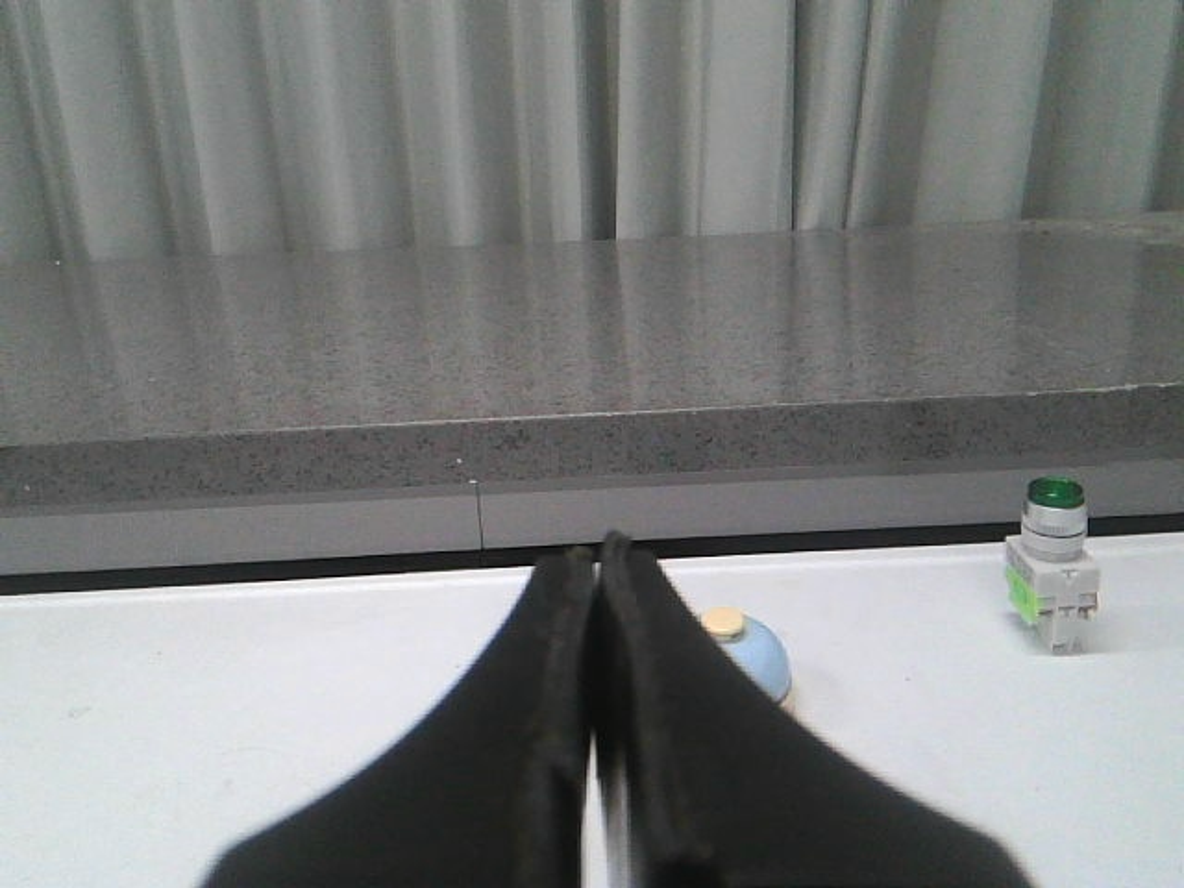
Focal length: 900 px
**Depth of the green-capped switch at (1053, 589) from the viewer?
[A] 195 mm [B] 429 mm [C] 89 mm**
B

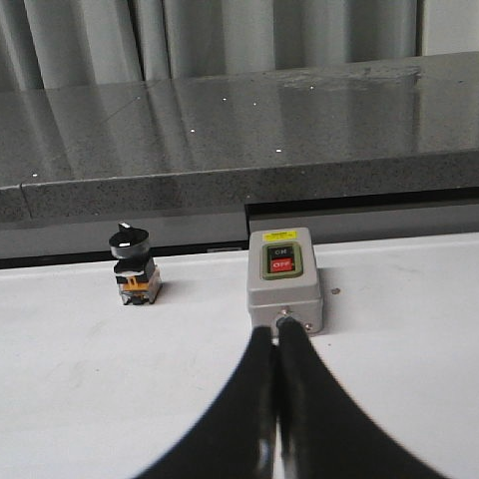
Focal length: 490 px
**Depth of the grey box at (283, 280) from the viewer?
[A] 622 mm [B] 386 mm**
B

